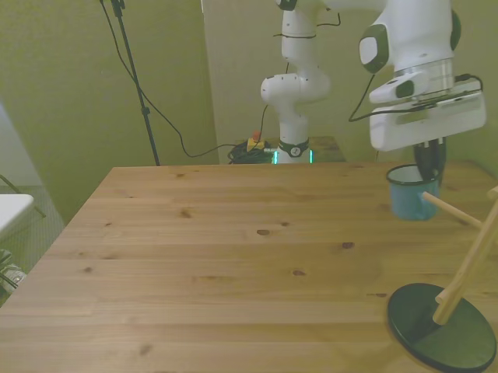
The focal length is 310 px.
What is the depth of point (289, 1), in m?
0.820
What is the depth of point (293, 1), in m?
0.818
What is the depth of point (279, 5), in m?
0.842
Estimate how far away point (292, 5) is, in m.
0.831
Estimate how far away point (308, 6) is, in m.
0.846
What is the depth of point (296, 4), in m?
0.831
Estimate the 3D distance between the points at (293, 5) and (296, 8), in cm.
2.1
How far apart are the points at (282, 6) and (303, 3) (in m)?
0.058
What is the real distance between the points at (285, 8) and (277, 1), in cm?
3.1
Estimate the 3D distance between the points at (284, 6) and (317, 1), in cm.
8.8
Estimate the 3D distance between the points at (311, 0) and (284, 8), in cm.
7.4
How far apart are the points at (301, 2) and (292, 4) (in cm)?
2.3
